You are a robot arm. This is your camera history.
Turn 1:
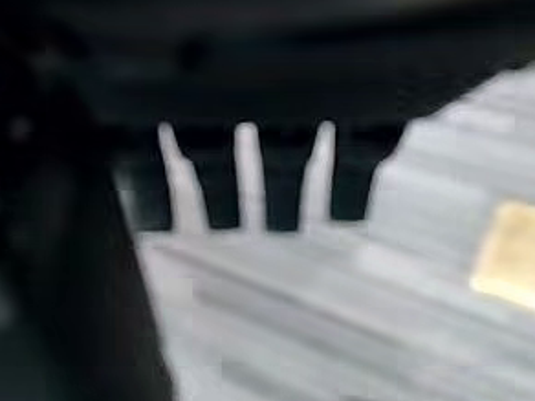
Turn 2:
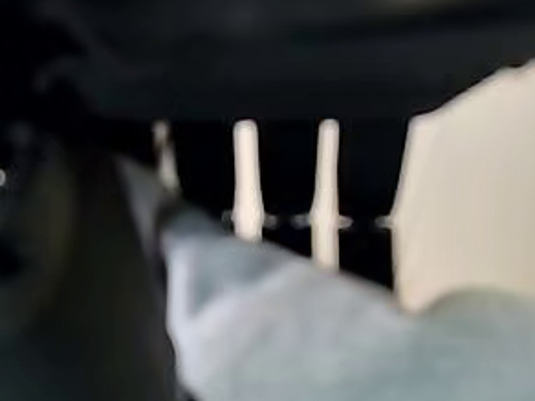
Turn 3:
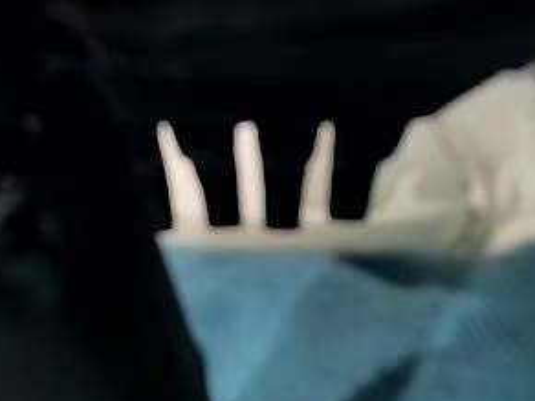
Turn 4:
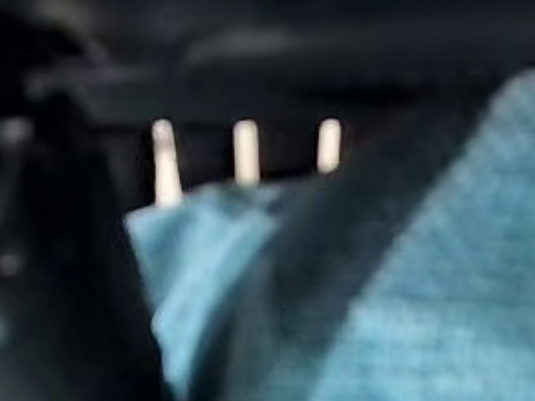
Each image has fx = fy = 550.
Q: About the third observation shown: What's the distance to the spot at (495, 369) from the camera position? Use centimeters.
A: It's roughly 11.2 centimeters from the lens.
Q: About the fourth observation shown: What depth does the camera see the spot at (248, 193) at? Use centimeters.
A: Approximately 12.2 centimeters.
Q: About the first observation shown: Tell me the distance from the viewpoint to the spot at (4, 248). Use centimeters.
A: It's roughly 6.3 centimeters from the lens.
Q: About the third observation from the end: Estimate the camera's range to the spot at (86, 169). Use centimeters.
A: Close to 6.9 centimeters.
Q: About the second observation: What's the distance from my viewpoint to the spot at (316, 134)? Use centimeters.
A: It's 10.6 centimeters away.
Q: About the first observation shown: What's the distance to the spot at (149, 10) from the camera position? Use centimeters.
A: 5.5 centimeters or so.
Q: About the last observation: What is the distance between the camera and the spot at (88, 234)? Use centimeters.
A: I'd estimate 6.6 centimeters.
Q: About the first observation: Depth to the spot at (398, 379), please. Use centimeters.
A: 58.5 centimeters from the camera.
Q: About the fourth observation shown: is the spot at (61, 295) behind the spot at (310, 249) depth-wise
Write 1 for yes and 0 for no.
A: 0
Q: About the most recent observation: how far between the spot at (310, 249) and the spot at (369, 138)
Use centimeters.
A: Roughly 1.9 centimeters in a straight line.
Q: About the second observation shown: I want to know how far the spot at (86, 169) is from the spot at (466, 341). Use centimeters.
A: About 7.3 centimeters apart.
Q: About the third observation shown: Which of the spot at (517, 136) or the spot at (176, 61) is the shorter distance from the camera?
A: Pretty sure it's the spot at (176, 61).
